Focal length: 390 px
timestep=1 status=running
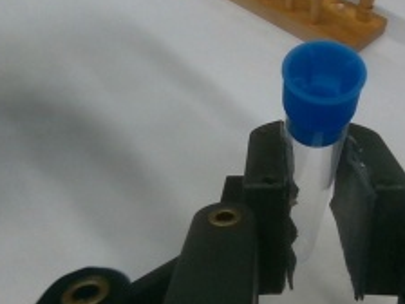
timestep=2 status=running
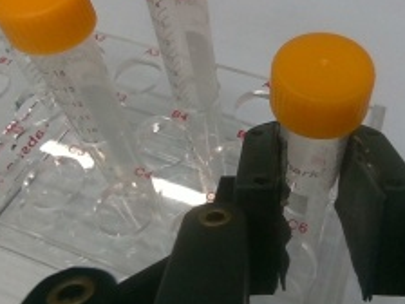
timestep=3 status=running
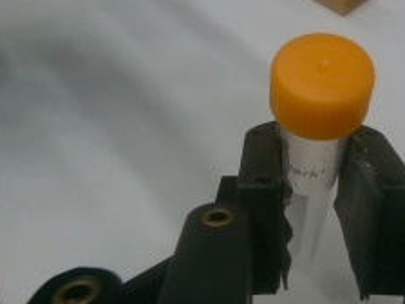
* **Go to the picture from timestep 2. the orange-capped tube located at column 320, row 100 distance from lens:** 5.8 centimetres
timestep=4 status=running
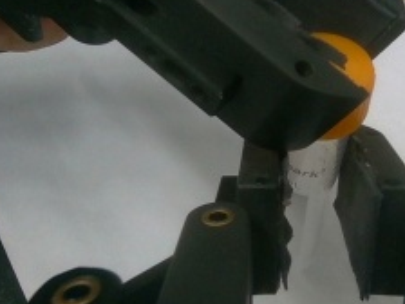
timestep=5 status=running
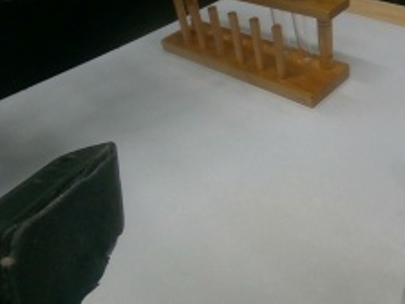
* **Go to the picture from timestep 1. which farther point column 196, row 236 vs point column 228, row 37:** point column 228, row 37
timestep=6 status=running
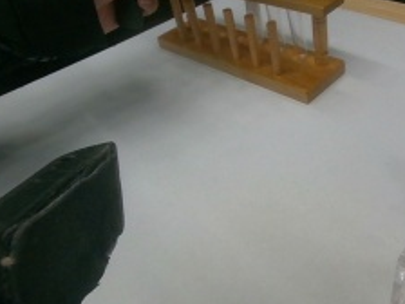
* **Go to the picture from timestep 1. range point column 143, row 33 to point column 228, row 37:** 7.7 centimetres
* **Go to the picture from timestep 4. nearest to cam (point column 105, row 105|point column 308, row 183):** point column 308, row 183
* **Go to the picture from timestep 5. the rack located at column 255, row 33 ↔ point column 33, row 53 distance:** 75.8 centimetres
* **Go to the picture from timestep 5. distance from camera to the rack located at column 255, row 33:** 38.1 centimetres
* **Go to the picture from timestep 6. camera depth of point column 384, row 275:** 22.8 centimetres
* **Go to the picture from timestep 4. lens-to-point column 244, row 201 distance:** 7.7 centimetres
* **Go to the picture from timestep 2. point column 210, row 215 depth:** 7.4 centimetres
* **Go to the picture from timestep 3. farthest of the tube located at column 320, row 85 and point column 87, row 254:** point column 87, row 254
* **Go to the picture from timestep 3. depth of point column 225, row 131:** 26.2 centimetres
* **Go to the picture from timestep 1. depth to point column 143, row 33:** 36.6 centimetres
